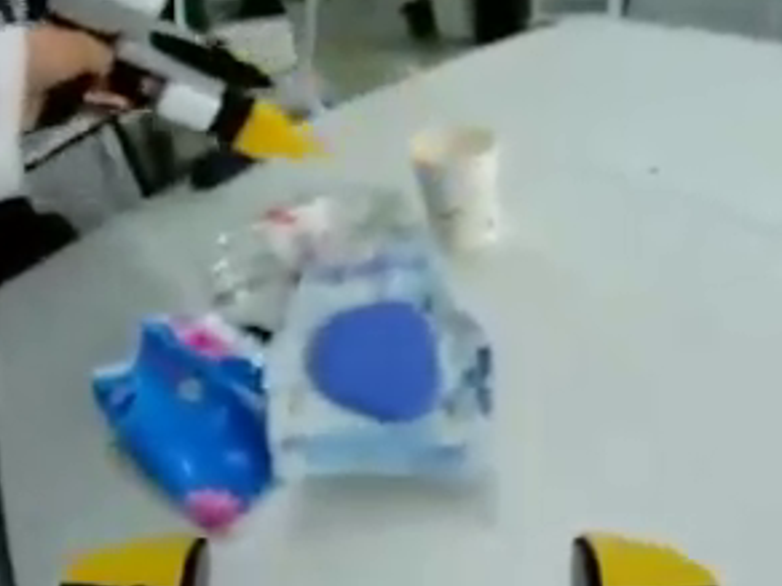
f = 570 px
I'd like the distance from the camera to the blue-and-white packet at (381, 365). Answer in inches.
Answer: ~12.7 inches
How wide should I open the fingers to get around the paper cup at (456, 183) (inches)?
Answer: ~2.2 inches
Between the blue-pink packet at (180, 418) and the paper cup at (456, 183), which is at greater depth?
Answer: The paper cup
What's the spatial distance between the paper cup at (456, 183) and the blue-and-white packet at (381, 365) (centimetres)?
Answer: ~14.7 centimetres
